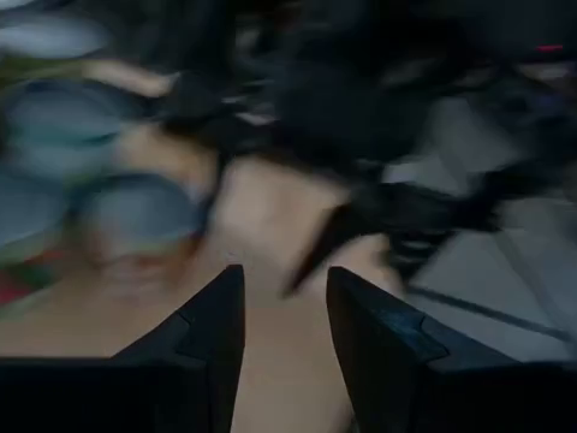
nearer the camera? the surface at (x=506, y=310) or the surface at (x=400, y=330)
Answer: In the depth comparison of the surface at (x=506, y=310) and the surface at (x=400, y=330), the closer one is the surface at (x=400, y=330).
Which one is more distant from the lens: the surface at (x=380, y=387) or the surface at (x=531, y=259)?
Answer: Comparing how far the surface at (x=380, y=387) and the surface at (x=531, y=259) are from the camera, the farther is the surface at (x=531, y=259).
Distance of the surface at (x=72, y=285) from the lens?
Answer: The depth at the surface at (x=72, y=285) is 21.9 centimeters.
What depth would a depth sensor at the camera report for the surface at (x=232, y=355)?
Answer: The distance from the camera to the surface at (x=232, y=355) is 8.0 centimeters.
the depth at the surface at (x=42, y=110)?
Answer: The surface at (x=42, y=110) has a depth from the camera of 19.5 centimeters.
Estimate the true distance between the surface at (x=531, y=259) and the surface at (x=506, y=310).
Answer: The Euclidean distance from the surface at (x=531, y=259) to the surface at (x=506, y=310) measures 65.8 centimeters.
